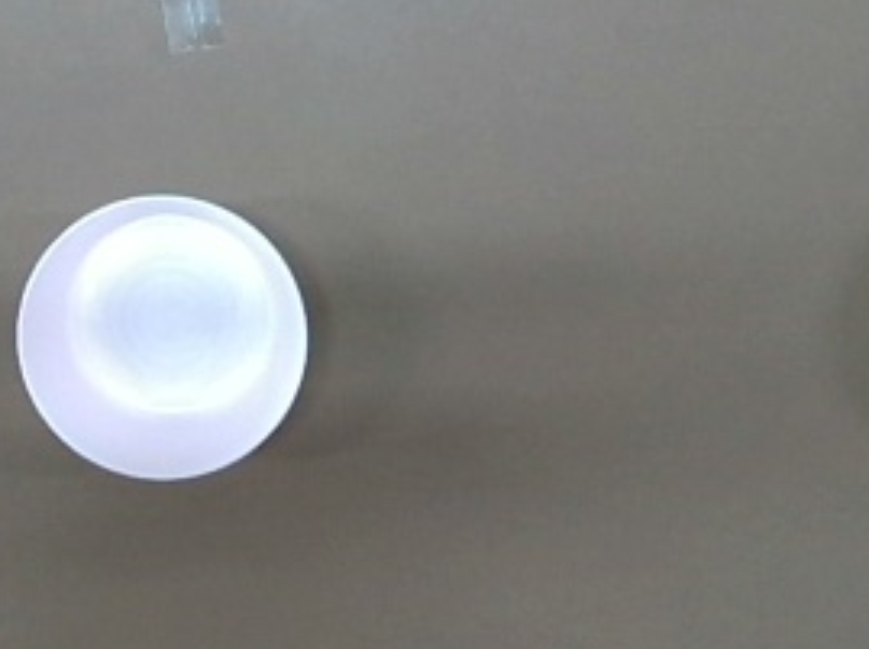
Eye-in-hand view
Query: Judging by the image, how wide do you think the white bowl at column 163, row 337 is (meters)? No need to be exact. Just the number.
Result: 0.12
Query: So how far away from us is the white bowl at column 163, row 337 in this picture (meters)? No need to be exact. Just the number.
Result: 0.56
